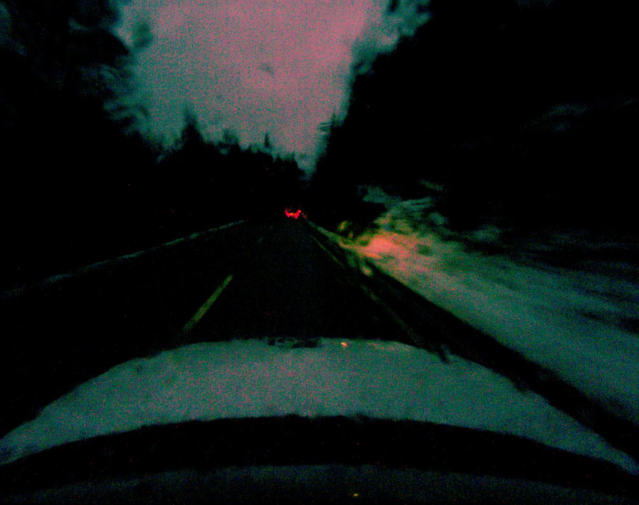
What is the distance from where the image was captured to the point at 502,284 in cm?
638

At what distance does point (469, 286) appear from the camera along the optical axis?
6930 millimetres

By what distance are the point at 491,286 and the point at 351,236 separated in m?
8.39

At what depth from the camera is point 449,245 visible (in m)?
9.73

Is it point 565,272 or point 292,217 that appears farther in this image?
point 292,217

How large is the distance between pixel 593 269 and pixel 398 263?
4.20 metres

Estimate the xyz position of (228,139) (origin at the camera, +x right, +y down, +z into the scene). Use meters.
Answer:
(-16.35, -20.05, 58.50)

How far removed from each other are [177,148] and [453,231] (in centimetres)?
4406

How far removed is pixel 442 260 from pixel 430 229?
2.89m

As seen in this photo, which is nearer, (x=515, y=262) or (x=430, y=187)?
(x=515, y=262)

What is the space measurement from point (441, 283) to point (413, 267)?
1638 mm

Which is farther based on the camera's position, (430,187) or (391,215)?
(430,187)

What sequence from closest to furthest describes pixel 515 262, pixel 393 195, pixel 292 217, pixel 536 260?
pixel 536 260
pixel 515 262
pixel 393 195
pixel 292 217

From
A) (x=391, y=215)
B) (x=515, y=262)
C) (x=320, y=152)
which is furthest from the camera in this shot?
(x=320, y=152)

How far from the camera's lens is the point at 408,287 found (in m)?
6.72

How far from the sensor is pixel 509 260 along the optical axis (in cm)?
716

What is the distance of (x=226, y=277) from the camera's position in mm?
7897

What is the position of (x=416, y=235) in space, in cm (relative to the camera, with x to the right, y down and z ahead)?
(337, -64, 1242)

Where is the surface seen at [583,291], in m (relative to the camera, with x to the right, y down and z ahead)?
(3.61, 0.49, 5.22)

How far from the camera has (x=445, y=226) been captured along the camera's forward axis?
11136mm

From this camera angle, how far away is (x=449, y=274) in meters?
7.93

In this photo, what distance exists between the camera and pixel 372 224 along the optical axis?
1407 cm

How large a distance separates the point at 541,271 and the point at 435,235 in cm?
505
